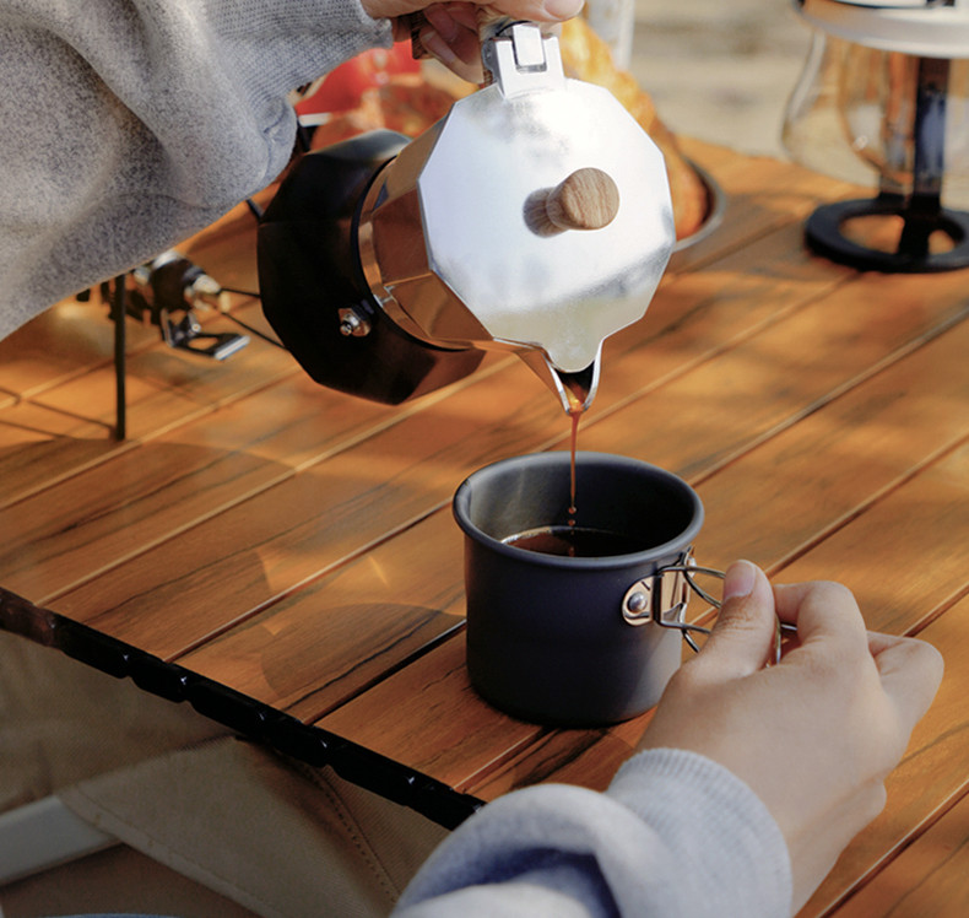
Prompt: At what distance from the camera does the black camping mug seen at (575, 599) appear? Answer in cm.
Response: 63.2cm

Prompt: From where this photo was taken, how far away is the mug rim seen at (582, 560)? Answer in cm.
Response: 62.6cm

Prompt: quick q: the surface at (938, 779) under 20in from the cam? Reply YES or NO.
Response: NO

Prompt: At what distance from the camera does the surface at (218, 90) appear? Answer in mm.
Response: 690mm

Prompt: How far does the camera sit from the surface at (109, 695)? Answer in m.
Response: 0.716m

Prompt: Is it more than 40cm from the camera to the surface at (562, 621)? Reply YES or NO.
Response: YES

